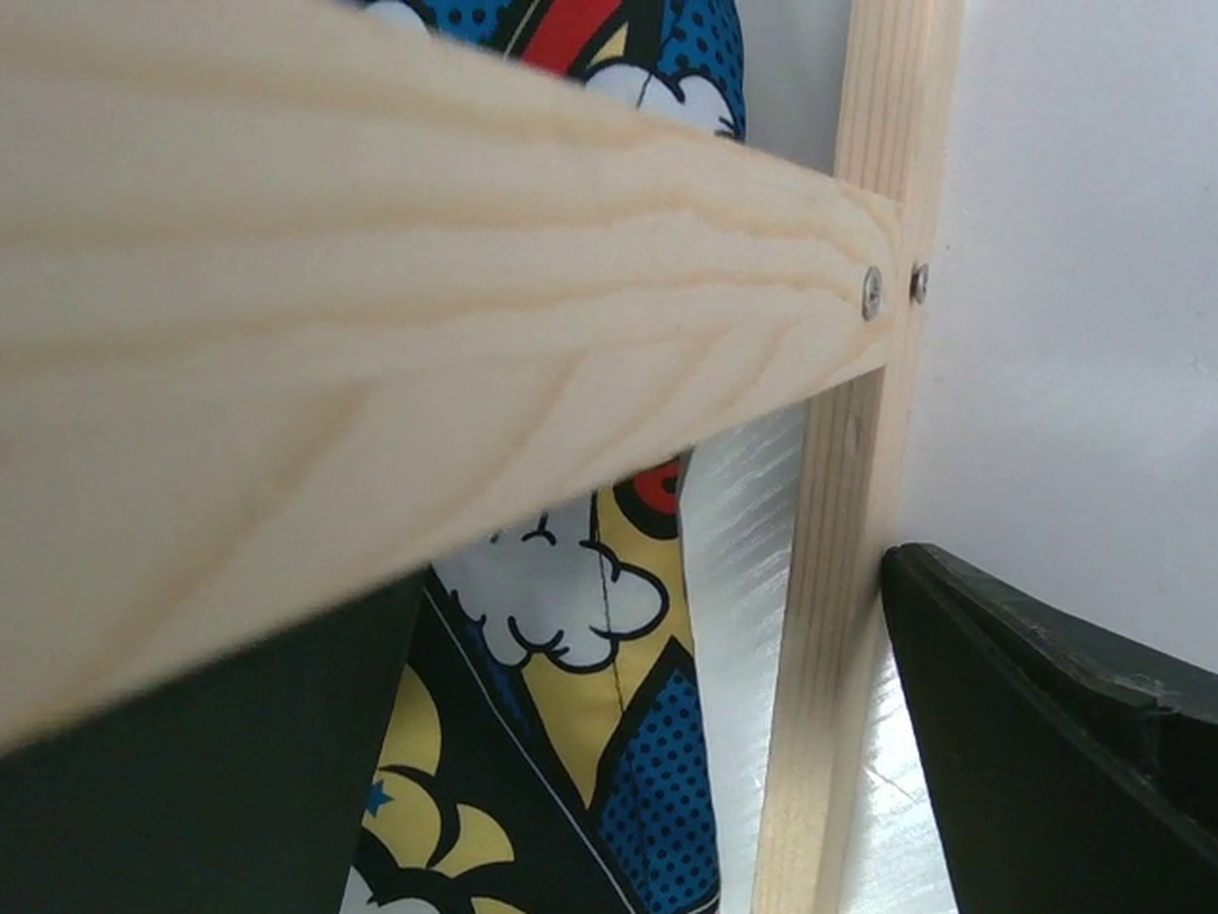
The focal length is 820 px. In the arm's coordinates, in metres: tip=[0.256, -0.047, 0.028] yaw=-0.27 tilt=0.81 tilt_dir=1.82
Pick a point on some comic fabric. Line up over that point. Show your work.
Comic fabric: at (537, 814)
Where the gripper would land: (697, 526)
Offset right in the image ≈ -0.015 m
Offset up in the image ≈ -0.050 m
Image right, in the arm's axes = (cos(yaw), sin(yaw)) = (cos(-0.27), sin(-0.27)) = (0.964, -0.267)
Image up, in the arm's axes = (-sin(yaw), cos(yaw)) = (0.267, 0.964)
Move = offset right * image right + offset up * image up = -0.015 * (0.964, -0.267) + (-0.050) * (0.267, 0.964) = (-0.028, -0.044) m
Goal = tip + move = (0.256, -0.047) + (-0.028, -0.044) = (0.228, -0.091) m
Distance to move = sqrt((-0.028)^2 + (-0.044)^2) = 0.052 m
Lined up before moving (within 0.02 m)? 0.052 >= 0.02, so no
